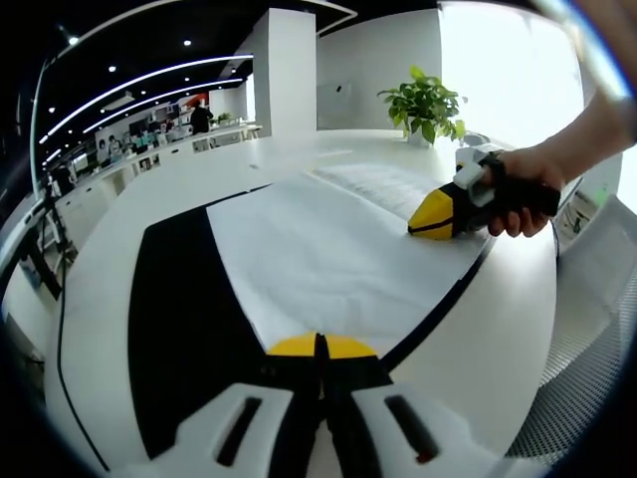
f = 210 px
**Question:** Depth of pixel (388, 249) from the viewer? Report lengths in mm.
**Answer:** Approximately 186 mm.

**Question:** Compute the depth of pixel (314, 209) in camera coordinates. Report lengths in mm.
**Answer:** Approximately 255 mm.

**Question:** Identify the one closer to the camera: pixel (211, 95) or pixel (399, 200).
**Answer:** Pixel (399, 200).

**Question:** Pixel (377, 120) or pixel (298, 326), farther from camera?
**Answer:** Pixel (377, 120).

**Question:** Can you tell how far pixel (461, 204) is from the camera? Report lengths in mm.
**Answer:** Approximately 164 mm.

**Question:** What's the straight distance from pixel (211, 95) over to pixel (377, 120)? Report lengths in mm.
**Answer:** Approximately 5340 mm.

